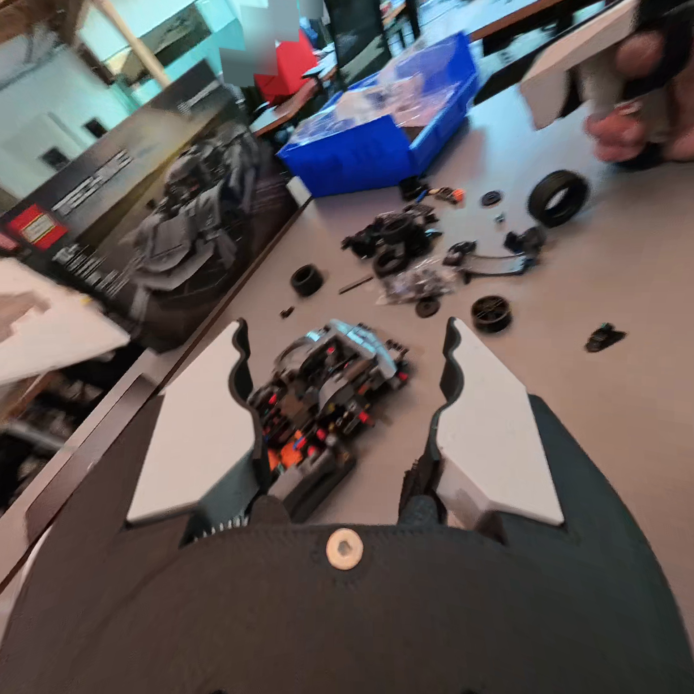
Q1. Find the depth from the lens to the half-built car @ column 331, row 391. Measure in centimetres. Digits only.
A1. 22.8

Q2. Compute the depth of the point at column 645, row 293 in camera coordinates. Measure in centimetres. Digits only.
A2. 20.8

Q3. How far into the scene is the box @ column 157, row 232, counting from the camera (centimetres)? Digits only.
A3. 45.7

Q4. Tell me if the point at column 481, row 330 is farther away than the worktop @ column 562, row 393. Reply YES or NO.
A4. YES

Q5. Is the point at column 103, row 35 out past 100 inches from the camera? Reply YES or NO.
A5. YES

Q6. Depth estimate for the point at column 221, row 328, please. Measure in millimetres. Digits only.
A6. 491

